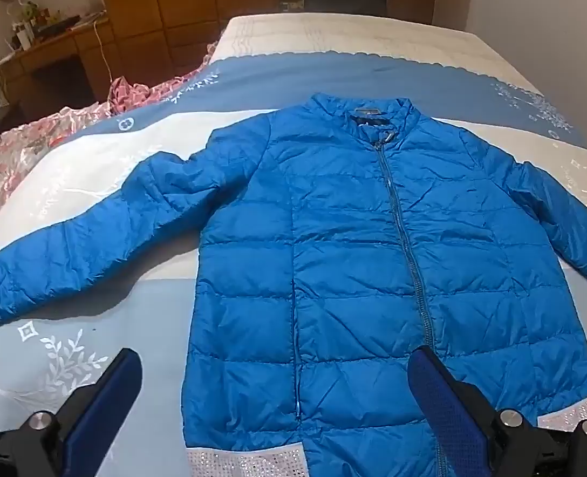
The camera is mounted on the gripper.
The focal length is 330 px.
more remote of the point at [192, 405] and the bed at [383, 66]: the bed at [383, 66]
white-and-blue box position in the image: not in frame
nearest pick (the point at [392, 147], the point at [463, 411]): the point at [463, 411]
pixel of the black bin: no black bin visible
